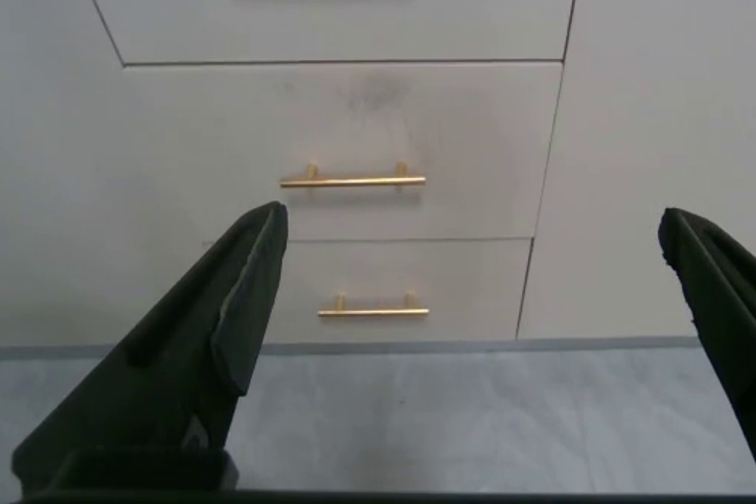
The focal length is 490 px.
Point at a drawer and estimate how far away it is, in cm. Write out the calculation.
Location: (190, 11)
Opposite edges: (101, 12), (569, 12)
Size in the image = 569 - 101 = 468 px
True size ≈ 38.3 cm
Depth = focal length * true size / size in the image = 490 * 38.3 / 468 = 40.1 cm
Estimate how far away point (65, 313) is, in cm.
67.8
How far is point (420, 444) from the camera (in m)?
0.709
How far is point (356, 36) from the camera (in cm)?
41.4
